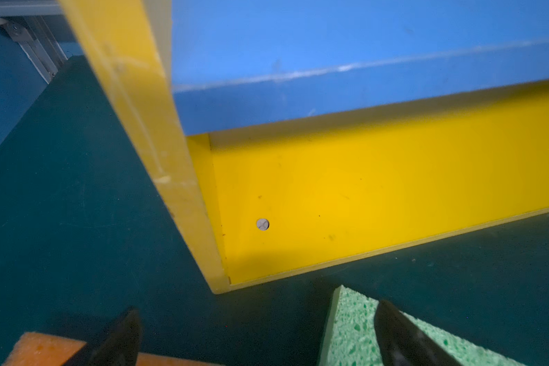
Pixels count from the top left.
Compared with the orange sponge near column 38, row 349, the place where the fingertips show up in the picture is higher.
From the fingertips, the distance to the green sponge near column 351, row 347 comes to 6.7 cm.
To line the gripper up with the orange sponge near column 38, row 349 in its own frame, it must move 4.6 cm down.
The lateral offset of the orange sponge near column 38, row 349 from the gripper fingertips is 11.9 cm to the left.
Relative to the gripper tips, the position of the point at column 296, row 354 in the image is lower.
